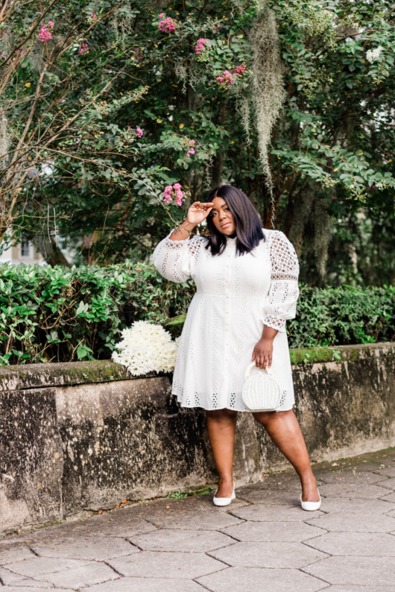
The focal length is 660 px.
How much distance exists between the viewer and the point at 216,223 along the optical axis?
362 cm

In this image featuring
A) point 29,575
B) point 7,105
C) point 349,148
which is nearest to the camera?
point 29,575

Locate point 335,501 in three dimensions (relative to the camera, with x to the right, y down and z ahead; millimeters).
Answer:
(798, 1186, 3798)

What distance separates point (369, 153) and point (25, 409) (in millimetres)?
4028

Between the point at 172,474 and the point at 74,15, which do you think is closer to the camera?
the point at 172,474

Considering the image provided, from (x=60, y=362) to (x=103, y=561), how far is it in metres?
1.22

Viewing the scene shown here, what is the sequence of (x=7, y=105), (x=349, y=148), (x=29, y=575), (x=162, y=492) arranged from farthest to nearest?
(x=349, y=148)
(x=7, y=105)
(x=162, y=492)
(x=29, y=575)

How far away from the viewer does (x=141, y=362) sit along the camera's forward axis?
3.76m

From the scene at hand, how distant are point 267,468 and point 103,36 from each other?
347cm

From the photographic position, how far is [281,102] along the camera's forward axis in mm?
5095

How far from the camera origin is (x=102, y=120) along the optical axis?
5154mm

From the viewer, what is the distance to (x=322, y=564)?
283 cm

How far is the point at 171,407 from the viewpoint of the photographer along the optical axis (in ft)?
12.9

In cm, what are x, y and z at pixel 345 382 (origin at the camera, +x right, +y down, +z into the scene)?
(110, 65, 491)

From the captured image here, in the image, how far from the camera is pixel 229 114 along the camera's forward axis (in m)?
6.06

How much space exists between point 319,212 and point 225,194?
3092 millimetres

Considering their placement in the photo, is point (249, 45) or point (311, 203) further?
point (311, 203)

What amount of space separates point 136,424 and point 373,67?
10.1 feet

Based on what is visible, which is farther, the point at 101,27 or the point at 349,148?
the point at 349,148

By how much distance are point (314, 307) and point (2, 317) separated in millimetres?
2460

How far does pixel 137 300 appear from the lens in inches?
164

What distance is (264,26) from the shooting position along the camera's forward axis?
487 cm

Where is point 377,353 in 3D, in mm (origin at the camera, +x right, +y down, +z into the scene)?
(1427, 458, 5215)
